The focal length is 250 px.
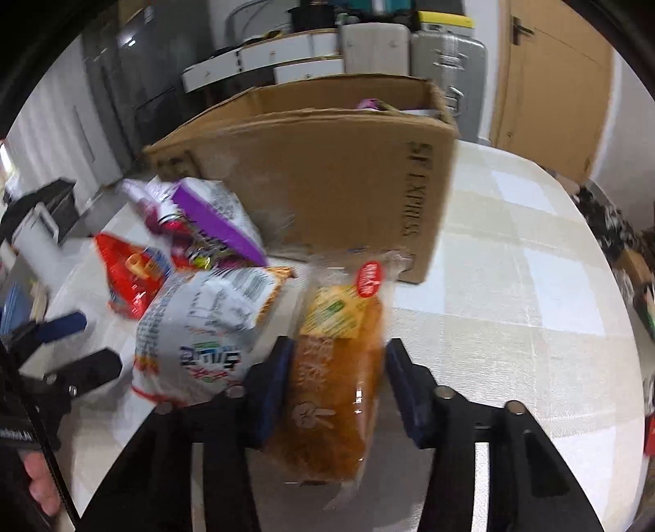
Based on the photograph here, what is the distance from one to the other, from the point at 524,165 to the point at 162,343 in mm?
491

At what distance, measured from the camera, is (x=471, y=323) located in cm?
14.6

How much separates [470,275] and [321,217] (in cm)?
11.6

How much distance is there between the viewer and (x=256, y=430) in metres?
0.065

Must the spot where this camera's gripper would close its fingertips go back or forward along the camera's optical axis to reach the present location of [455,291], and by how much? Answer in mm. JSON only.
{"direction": "forward", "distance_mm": 33}

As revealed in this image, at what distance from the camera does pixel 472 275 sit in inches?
6.69

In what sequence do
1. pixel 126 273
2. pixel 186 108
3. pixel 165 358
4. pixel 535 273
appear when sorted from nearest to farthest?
1. pixel 165 358
2. pixel 126 273
3. pixel 535 273
4. pixel 186 108

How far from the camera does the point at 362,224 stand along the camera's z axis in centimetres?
13.3

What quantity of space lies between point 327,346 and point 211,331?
0.055m

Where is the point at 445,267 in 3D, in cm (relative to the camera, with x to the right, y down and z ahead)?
(7.9, -1.3, 17.6)

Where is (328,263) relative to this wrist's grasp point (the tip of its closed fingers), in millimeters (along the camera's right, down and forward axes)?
(-8, -48, 14)

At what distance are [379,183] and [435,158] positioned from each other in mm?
29

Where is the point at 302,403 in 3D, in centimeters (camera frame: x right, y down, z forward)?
(-1.5, 4.7, 9.1)

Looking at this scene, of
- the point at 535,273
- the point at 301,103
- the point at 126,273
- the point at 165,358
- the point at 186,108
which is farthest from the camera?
the point at 186,108

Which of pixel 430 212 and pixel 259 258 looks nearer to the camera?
pixel 430 212

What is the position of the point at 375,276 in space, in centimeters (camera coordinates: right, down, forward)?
(1.8, -0.4, 12.7)

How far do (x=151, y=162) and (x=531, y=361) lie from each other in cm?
30.0

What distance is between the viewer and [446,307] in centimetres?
15.6

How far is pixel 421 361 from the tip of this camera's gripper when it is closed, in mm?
47

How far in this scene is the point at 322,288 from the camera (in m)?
0.128

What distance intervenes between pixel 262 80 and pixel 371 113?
69.43 inches

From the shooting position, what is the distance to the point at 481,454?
0.316 feet

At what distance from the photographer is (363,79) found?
0.640 feet

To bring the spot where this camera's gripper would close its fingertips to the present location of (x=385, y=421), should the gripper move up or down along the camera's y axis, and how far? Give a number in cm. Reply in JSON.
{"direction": "down", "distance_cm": 3.5}

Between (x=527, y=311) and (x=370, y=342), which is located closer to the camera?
(x=370, y=342)

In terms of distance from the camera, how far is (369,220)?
0.425ft

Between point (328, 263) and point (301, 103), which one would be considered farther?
point (301, 103)
